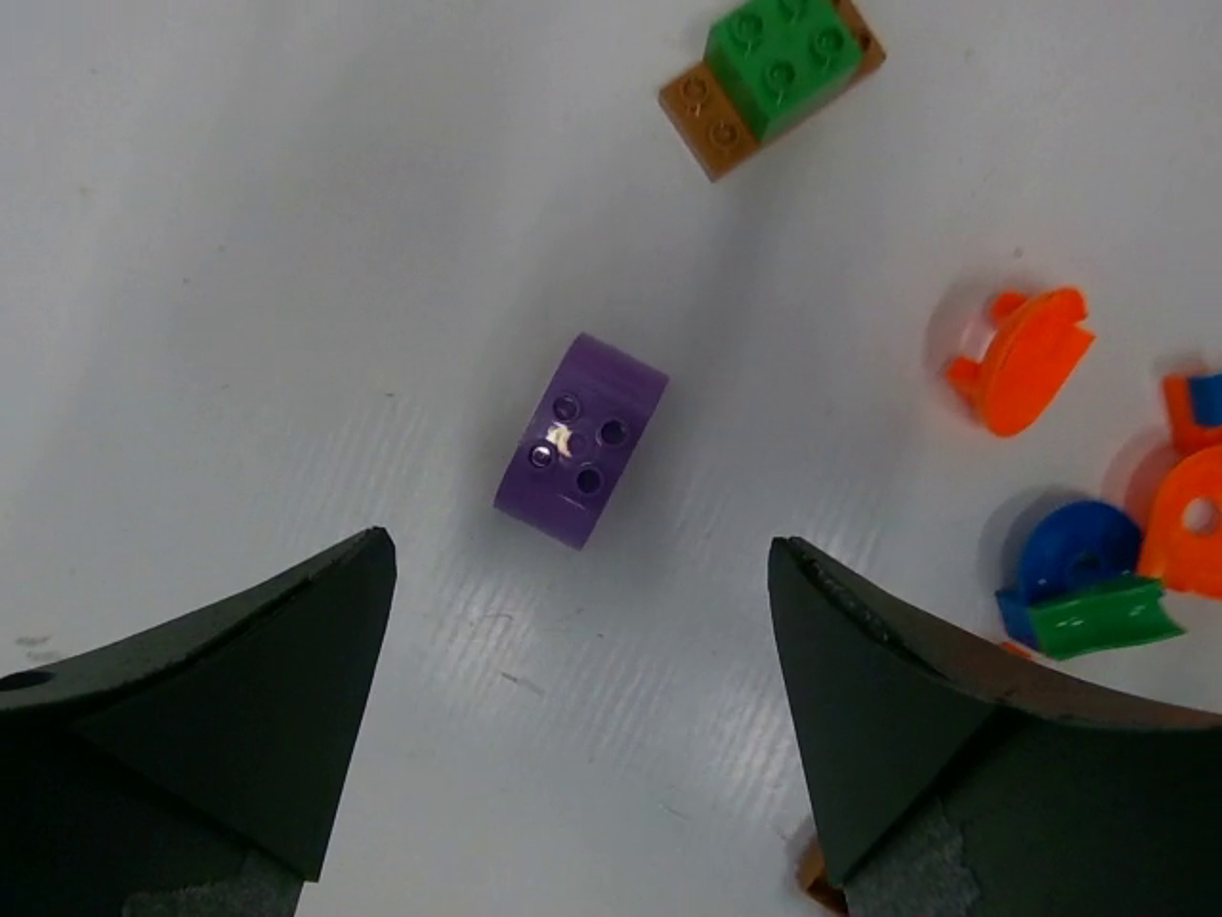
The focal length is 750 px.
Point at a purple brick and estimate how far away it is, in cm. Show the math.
Location: (583, 440)
Endpoints: (535, 527), (624, 354)
Apparent size = sqrt((624 - 535)^2 + (527 - 354)^2) = 195 px
Actual size: about 6.1 cm
Distance from the camera = focal length * actual size / apparent size = 750 * 6.1 / 195 = 23.5 cm
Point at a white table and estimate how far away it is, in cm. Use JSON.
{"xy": [289, 287], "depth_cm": 24.0}
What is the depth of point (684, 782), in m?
0.248
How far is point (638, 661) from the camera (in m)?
0.246
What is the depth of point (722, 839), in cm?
25.0
